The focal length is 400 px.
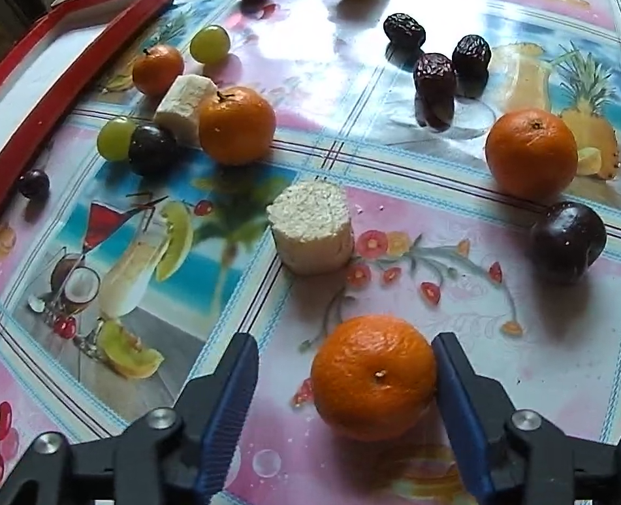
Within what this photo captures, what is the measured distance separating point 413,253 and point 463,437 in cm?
7.7

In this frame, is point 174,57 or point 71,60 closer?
point 174,57

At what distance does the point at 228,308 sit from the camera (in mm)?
150

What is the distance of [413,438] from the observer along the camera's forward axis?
0.371 ft

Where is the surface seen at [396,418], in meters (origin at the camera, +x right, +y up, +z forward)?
(0.021, -0.043, 0.096)

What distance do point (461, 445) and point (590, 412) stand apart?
0.062m

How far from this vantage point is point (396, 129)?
0.170 meters

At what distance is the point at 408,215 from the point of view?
0.150 meters

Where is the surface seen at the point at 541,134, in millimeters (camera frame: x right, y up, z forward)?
(79, 41, 117)

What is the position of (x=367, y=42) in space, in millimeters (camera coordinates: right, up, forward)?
(31, 119, 205)

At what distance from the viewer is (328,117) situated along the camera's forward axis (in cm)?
18.3

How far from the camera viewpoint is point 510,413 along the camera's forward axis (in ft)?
0.245

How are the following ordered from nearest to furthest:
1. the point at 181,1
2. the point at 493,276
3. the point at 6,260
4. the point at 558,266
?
the point at 558,266 < the point at 493,276 < the point at 6,260 < the point at 181,1

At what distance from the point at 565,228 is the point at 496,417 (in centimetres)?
7.0

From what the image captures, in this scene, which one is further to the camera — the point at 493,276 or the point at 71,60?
the point at 71,60

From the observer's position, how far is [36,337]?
0.536 feet

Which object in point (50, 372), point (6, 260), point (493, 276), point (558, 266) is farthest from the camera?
point (6, 260)

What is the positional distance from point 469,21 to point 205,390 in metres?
0.234

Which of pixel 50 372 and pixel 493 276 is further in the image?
pixel 50 372

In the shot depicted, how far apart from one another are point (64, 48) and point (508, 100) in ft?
1.352

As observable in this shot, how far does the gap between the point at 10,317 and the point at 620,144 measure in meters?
0.322

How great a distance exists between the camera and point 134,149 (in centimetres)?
17.8

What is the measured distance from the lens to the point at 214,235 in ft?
0.548
